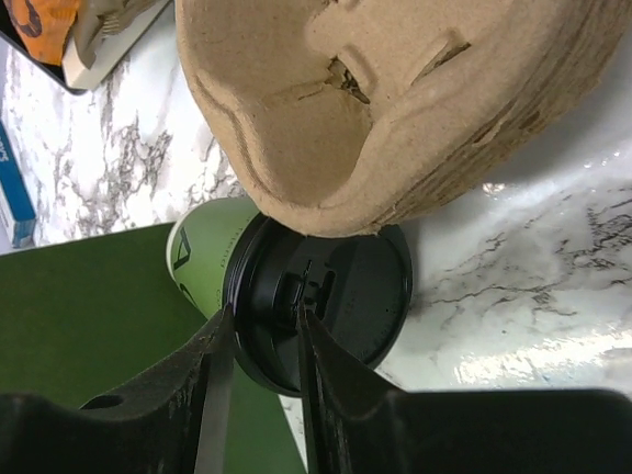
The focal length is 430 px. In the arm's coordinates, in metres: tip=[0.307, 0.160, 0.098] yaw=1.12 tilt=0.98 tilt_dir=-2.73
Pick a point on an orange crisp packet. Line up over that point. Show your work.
Orange crisp packet: pixel (43, 21)
Going straight down, the gripper lands at: (285, 314)
Offset right in the image ≈ -0.257 m
Offset up in the image ≈ 0.140 m
Image right, in the arm's axes = (cos(yaw), sin(yaw)) = (cos(1.12), sin(1.12)) = (0.436, 0.900)
Image up, in the arm's axes = (-sin(yaw), cos(yaw)) = (-0.900, 0.436)
Move = offset right × image right + offset up × image up = -0.257 × (0.436, 0.900) + 0.140 × (-0.900, 0.436) = (-0.238, -0.170) m
Target = tip + move = (0.307, 0.160) + (-0.238, -0.170) = (0.069, -0.010) m
Length of the move = √((-0.238)² + (-0.170)²) = 0.292 m
Already lined up (within 0.02 m)? 0.292 ≥ 0.02, so no
